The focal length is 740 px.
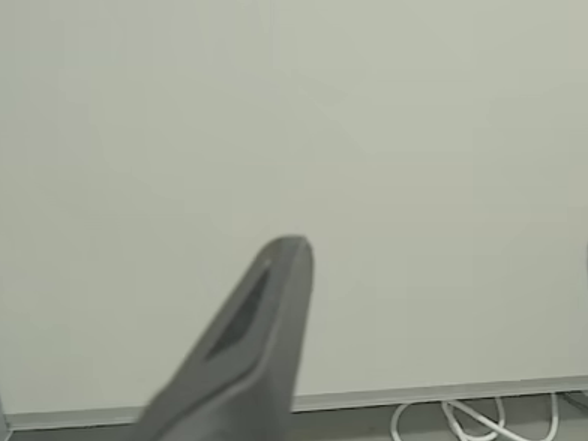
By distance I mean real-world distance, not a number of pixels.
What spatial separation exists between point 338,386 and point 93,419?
25.8 centimetres

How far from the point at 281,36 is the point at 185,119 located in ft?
0.38

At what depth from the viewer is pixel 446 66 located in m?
0.66

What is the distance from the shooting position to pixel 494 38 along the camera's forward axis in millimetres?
641

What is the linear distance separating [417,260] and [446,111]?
6.28 inches

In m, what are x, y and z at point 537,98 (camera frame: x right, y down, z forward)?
(0.228, -0.116, 0.660)

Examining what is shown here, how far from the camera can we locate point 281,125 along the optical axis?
69.1cm

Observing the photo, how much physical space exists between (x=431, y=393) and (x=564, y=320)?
17.0 cm

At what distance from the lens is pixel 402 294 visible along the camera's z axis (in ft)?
2.49

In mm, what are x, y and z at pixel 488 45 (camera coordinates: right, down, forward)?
(175, -160, 644)

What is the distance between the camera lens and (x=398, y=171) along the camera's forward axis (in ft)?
2.31

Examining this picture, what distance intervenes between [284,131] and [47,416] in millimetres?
407

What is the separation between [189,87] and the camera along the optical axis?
682 millimetres

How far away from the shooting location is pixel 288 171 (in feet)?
2.33

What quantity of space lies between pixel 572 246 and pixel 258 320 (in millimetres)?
696

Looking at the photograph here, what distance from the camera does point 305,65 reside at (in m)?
0.66

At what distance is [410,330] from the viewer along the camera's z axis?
0.78 metres

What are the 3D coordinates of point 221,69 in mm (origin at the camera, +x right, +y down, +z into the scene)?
(-60, -133, 673)
